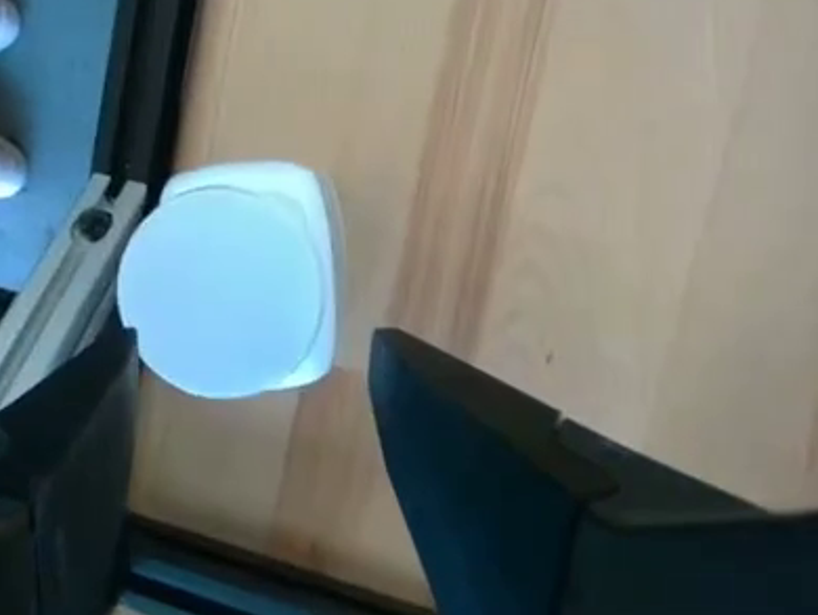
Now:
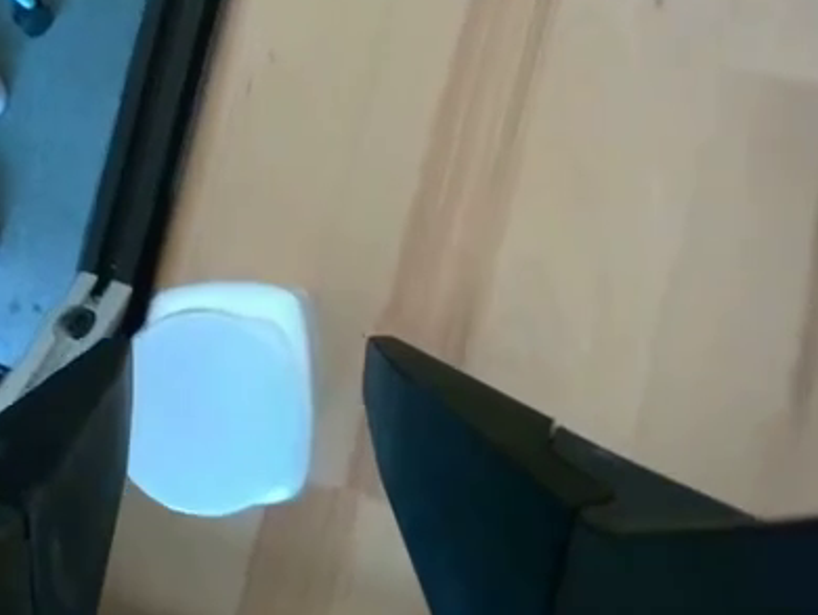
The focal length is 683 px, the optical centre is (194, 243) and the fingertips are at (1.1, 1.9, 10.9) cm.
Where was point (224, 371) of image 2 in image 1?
[235, 248]
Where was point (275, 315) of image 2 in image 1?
[291, 191]
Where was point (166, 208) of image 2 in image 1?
[177, 111]
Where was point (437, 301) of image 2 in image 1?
[467, 174]
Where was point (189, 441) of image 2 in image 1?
[203, 322]
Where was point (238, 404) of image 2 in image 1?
[251, 280]
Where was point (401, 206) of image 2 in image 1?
[425, 75]
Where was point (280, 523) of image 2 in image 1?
[311, 408]
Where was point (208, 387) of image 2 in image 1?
[220, 265]
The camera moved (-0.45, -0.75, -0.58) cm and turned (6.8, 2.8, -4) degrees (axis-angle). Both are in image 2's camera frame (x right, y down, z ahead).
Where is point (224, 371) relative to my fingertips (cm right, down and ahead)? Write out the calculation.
Match in image 1: (235, 248)
Lens distortion: small
Without the rotation = (235, 248) rotated by (-6.8, -2.8, 4) degrees = (198, 331)
Disparity in y = 331 − 371 = -40 px
Pixels from centre = 331 − 243 = 88 px
Depth = (focal length × move down − pixels from centre × move ahead) / disparity = (683 × (-0.75) − 88 × (-0.58)) / (-40) = (-512.25 − (-51.04)) / (-40) = -461.21 / (-40) = 11.5 cm
Right of the camera = (x − centre x) × depth / focal length = (224 − 194) × 11.5 / 683 = 0.5 cm
Down from the camera = (y − centre y) × depth / focal length = (371 − 243) × 11.5 / 683 = 2.2 cm
Offset = (right, down, depth) − fingertips = (0.5, 2.2, 11.5) − (1.1, 1.9, 10.9) = (-0.6, 0.3, 0.6) cm
Would closing now pinch that exact spot? yes
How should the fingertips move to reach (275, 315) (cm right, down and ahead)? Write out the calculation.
Match in image 1: (291, 191)
Lens distortion: small
Without the rotation = (291, 191) rotated by (-6.8, -2.8, 4) degrees = (258, 278)
Disparity in y = 278 − 315 = -37 px
Pixels from centre = 278 − 243 = 35 px
Depth = (focal length × move down − pixels from centre × move ahead) / disparity = (683 × (-0.75) − 35 × (-0.58)) / (-37) = (-512.25 − (-20.3)) / (-37) = -491.95 / (-37) = 13.3 cm
Right of the camera = (x − centre x) × depth / focal length = (275 − 194) × 13.3 / 683 = 1.6 cm
Down from the camera = (y − centre y) × depth / focal length = (315 − 243) × 13.3 / 683 = 1.4 cm
Offset = (right, down, depth) − fingertips = (1.6, 1.4, 13.3) − (1.1, 1.9, 10.9) = (0.5, -0.5, 2.4) cm
Would closing now pinch that exact spot? no
